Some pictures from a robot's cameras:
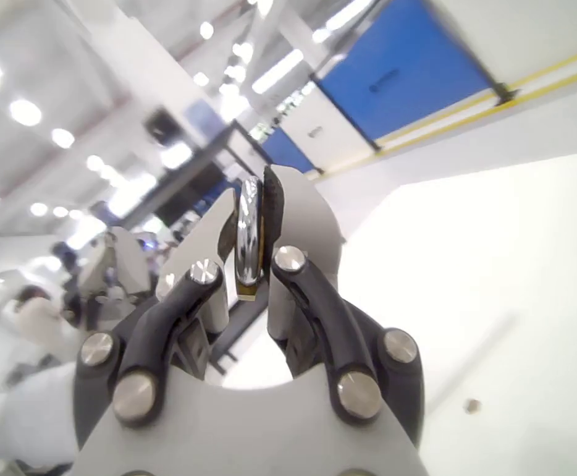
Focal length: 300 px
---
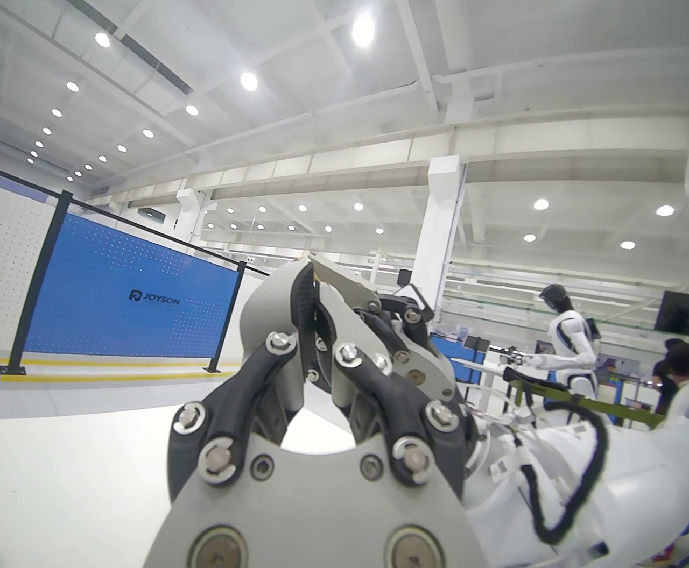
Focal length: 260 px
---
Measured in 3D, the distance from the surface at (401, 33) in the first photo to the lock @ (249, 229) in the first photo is 266 centimetres.
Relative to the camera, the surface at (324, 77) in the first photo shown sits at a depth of 295 centimetres.
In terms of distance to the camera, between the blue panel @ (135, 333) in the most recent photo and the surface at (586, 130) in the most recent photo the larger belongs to the surface at (586, 130) in the most recent photo.
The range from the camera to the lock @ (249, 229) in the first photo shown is 11 centimetres.
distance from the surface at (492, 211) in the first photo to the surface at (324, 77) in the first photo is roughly 299 centimetres
